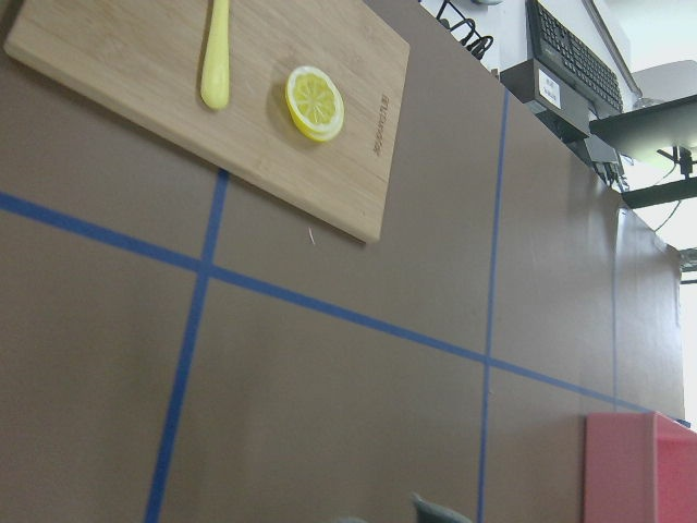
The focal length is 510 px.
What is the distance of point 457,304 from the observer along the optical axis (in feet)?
1.995

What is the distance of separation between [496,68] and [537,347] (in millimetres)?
519

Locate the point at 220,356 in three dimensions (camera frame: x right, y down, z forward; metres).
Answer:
(-0.100, 0.072, 0.394)

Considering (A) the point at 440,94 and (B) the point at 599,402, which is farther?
(B) the point at 599,402

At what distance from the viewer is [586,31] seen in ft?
4.250

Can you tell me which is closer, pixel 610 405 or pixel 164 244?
pixel 164 244

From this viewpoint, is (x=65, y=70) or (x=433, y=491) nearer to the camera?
(x=65, y=70)

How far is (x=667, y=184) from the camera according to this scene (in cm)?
100.4

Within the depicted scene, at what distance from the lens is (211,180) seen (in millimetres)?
406

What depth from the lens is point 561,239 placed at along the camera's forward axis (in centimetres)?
81.2

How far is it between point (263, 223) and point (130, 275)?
120mm

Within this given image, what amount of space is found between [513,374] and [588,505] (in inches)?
10.13

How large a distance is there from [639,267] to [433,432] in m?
0.723

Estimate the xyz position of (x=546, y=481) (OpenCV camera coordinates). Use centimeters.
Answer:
(27.0, 29.7, 69.3)

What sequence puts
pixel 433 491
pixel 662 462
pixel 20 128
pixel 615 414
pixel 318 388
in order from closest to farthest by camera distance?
pixel 20 128, pixel 318 388, pixel 433 491, pixel 615 414, pixel 662 462

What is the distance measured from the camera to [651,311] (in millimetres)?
1057

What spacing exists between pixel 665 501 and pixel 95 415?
0.943 m

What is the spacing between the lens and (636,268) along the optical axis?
3.373ft

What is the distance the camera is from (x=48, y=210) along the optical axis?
325 millimetres

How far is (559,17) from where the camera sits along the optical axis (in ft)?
3.851

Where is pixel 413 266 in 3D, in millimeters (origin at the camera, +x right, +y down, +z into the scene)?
(71, 2, 561)

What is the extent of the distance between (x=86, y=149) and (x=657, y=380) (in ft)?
3.631

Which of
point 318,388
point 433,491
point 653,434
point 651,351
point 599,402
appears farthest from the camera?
point 651,351
